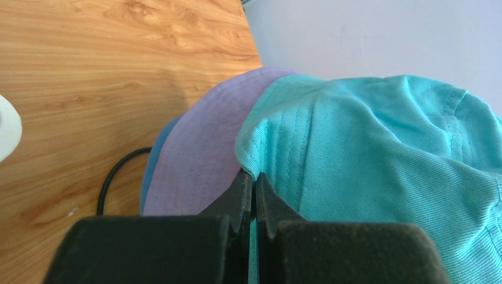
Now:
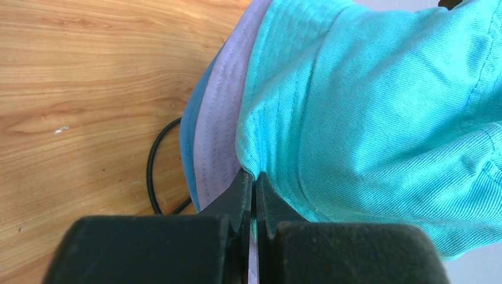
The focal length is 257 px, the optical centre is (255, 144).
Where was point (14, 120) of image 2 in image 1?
[33, 213]
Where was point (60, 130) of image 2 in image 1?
[72, 212]
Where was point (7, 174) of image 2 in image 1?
[33, 266]
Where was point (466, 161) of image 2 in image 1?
hidden
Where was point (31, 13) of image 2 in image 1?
[36, 102]
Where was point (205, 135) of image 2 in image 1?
hidden
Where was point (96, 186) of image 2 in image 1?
hidden
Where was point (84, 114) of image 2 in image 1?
[90, 192]
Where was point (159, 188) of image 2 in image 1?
hidden
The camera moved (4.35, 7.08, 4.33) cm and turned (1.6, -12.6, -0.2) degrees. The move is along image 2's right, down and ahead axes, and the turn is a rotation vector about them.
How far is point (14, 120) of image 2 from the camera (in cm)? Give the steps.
In image 1: (33, 213)
Lens distortion: small
Corrected for the turn = (33, 213) rotated by (-1.6, 12.6, 0.2) degrees = (116, 210)
Parallax in x = 116 - 14 = 102 px
Pixels from centre = 116 - 255 = -139 px
Depth = (focal length · move right - pixels from centre · move ahead) / parallax = (257 · 4.35 - (-139) · 4.33) / 102 = (1117.95 - (-601.87)) / 102 = 1719.82 / 102 = 16.9 cm
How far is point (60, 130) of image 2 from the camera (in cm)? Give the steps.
In image 1: (72, 212)
Lens distortion: small
Corrected for the turn = (72, 212) rotated by (-1.6, 12.6, 0.2) degrees = (146, 211)
Parallax in x = 146 - 60 = 86 px
Pixels from centre = 146 - 255 = -109 px
Depth = (focal length · move right - pixels from centre · move ahead) / parallax = (257 · 4.35 - (-109) · 4.33) / 86 = (1117.95 - (-471.97)) / 86 = 1589.92 / 86 = 18.5 cm
